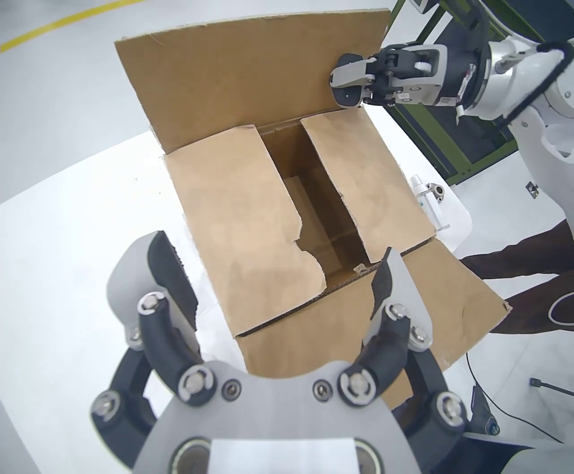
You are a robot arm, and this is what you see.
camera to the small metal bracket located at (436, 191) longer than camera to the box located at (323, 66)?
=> yes
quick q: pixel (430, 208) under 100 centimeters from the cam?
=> yes
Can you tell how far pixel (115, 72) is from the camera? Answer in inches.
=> About 46.5 inches from the camera.
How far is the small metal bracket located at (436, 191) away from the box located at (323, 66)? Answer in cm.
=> Estimated: 41.4 centimeters.
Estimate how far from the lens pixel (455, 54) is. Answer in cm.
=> I'd estimate 19.0 centimeters.
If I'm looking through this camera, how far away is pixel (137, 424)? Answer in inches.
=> Approximately 2.4 inches.
